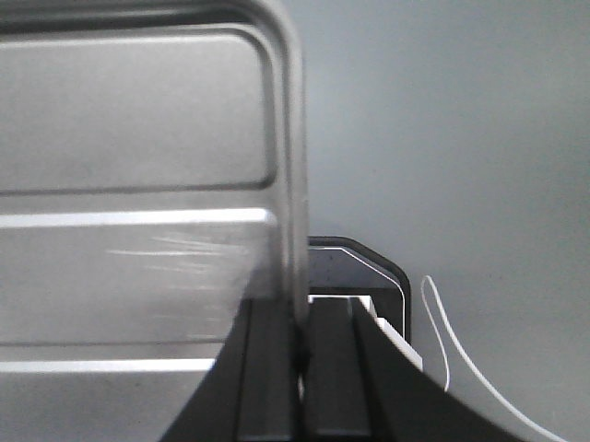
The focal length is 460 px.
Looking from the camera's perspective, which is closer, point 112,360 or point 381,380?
point 381,380

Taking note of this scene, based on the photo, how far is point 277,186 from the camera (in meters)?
0.103

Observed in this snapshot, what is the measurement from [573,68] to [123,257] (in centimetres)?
117.1

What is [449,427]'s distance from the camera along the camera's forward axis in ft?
0.216

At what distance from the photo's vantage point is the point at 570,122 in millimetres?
1013

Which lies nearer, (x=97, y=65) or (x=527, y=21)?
(x=97, y=65)

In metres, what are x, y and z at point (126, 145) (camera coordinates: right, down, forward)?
(-0.035, -0.013, 0.096)

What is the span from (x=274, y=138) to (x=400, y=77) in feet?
3.094

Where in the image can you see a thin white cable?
(455, 343)

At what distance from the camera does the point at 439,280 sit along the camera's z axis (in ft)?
3.069

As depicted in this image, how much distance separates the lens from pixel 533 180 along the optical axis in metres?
0.992

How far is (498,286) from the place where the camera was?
3.102 ft

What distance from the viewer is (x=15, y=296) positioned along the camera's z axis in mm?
108

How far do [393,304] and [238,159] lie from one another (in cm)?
72.4

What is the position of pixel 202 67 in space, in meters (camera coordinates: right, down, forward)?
(-0.023, -0.035, 0.116)

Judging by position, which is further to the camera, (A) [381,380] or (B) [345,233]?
(B) [345,233]

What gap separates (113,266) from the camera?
0.105m

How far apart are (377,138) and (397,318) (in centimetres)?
38.4
